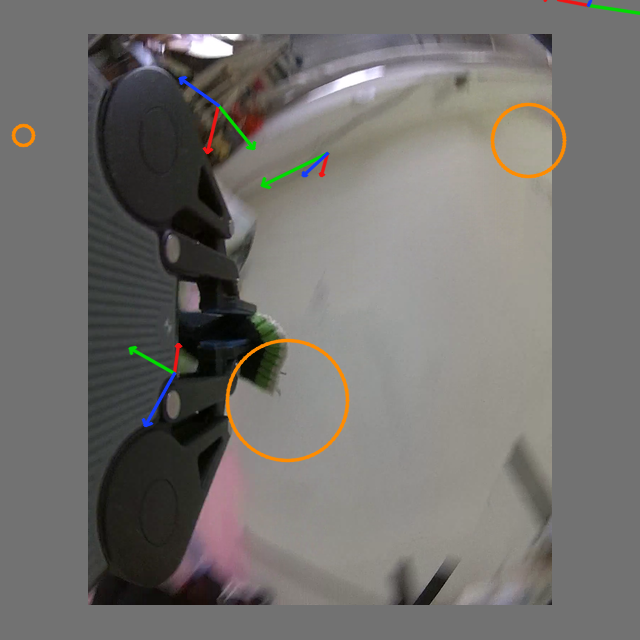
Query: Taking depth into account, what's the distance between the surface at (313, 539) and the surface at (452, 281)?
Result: In the real scene, the surface at (313, 539) and the surface at (452, 281) are separated by 44.3 centimetres, point to point.
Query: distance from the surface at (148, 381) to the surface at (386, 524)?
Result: The surface at (386, 524) lies at a distance from the surface at (148, 381) of about 34.5 centimetres.
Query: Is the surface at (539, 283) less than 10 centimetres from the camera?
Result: no
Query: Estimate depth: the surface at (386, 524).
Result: The distance between the lens and the surface at (386, 524) is 26.3 centimetres.
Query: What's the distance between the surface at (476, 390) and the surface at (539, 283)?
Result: The distance separating the surface at (476, 390) and the surface at (539, 283) is roughly 21.2 centimetres.
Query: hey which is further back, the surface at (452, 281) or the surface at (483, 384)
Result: Of the surface at (452, 281) and the surface at (483, 384), the more remote from the camera is the surface at (452, 281).
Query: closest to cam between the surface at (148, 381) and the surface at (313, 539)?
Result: Of the surface at (148, 381) and the surface at (313, 539), the camera is closer to the surface at (148, 381).
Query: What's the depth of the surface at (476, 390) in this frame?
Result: In camera coordinates, the surface at (476, 390) has a depth of 29.7 centimetres.
